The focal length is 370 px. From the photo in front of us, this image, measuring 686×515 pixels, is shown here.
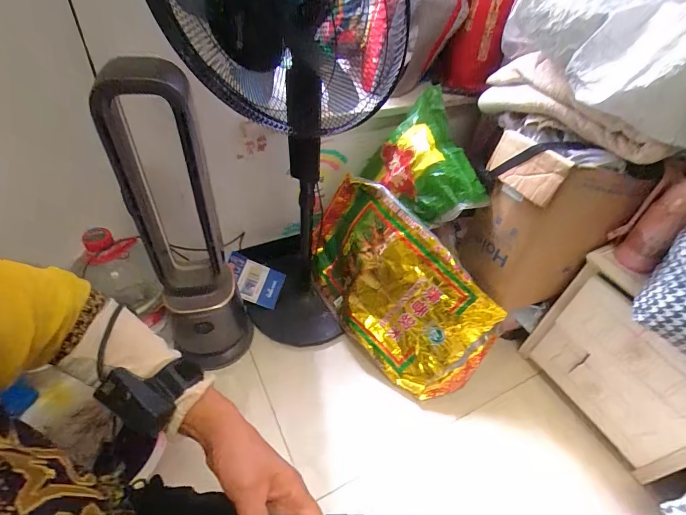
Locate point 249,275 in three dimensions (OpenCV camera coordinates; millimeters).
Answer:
(-327, 63, 1306)

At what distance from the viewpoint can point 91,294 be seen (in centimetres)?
39.4

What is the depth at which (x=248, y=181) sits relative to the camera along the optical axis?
4.015 feet

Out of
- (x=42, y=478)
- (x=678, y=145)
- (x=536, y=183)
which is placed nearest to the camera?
(x=42, y=478)

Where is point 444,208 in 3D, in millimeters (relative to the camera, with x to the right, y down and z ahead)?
(293, -142, 1082)

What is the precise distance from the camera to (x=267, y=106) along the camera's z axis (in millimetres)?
718

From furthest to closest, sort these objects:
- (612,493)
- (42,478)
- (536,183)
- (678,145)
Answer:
1. (612,493)
2. (536,183)
3. (678,145)
4. (42,478)

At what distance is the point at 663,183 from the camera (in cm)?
79.7

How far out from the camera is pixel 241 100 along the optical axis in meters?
0.76

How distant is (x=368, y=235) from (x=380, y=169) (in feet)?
0.88

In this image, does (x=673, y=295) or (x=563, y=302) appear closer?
(x=673, y=295)

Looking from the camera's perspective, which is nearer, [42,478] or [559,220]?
[42,478]

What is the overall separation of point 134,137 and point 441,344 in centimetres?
93.4

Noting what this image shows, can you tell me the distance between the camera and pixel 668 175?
2.563ft

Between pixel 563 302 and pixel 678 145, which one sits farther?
pixel 563 302

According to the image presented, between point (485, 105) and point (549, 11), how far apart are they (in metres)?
0.30

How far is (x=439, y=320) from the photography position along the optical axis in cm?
109.8

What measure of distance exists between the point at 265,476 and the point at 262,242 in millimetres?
1181

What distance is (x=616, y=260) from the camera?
92.0cm

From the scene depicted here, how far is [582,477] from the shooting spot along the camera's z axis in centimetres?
105.2

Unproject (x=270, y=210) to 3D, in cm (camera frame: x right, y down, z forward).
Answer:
(-25.5, -16.5, 131.6)

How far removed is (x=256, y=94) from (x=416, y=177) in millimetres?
547

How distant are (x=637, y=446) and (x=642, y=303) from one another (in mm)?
459
